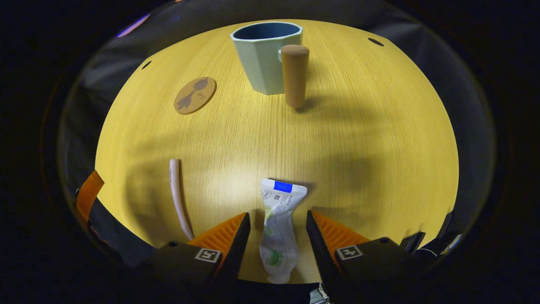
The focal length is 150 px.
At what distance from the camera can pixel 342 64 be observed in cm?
19.1

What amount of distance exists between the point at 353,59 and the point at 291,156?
0.840ft

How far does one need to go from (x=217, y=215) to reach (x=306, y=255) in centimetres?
12.6

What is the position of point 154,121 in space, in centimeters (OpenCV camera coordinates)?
(-22.1, -6.8, 20.6)

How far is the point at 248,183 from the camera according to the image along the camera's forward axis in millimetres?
163

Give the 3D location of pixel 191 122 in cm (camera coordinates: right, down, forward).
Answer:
(-11.8, -5.0, 19.2)

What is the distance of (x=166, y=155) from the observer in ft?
0.609

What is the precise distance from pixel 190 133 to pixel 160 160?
0.075 metres

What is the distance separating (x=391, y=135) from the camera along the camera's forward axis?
15.3 centimetres

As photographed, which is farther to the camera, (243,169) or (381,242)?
(243,169)

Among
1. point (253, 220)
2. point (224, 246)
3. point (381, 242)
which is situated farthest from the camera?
point (253, 220)

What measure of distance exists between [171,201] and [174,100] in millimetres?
192

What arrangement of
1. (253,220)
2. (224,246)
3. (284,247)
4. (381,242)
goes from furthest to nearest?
1. (253,220)
2. (284,247)
3. (224,246)
4. (381,242)

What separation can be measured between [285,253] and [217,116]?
21.4 centimetres

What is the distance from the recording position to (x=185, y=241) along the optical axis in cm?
15.2

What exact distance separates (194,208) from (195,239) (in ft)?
0.310

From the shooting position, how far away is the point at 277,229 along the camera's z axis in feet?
0.446

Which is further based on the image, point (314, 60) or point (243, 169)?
point (314, 60)

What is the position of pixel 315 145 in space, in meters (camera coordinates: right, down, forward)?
(0.053, -0.008, 0.164)

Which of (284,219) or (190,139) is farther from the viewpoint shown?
(190,139)

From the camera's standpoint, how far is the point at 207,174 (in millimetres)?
171

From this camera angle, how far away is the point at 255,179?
6.43 inches

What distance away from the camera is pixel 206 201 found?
0.538 feet
